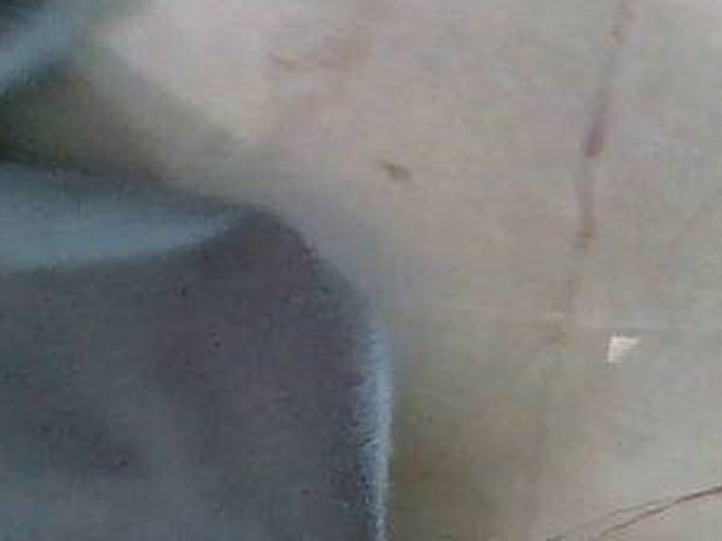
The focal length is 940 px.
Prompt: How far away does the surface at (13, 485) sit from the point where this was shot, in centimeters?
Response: 10.4 cm

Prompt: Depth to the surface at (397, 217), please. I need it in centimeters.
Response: 9.0 cm

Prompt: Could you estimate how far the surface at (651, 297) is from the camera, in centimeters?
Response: 9.0 cm

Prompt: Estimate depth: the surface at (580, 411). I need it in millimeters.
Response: 96 mm

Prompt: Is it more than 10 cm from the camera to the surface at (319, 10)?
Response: no

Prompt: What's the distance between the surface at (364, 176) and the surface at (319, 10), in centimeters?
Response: 1.6 cm

